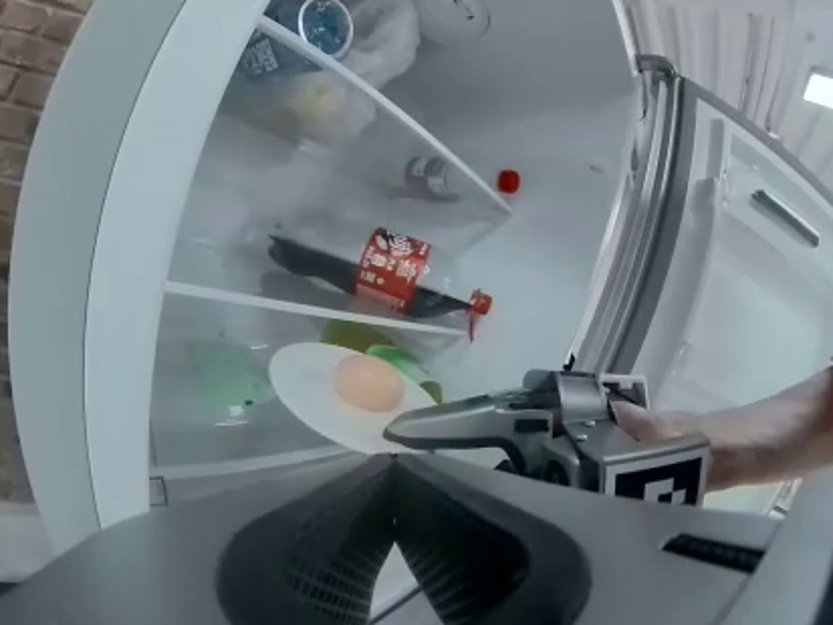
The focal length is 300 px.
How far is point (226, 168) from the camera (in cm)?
41.1
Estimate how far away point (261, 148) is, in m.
0.434
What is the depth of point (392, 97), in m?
0.534
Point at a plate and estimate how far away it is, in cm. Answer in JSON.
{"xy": [303, 369], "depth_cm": 24.1}
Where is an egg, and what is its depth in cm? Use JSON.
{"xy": [366, 384], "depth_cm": 23.3}
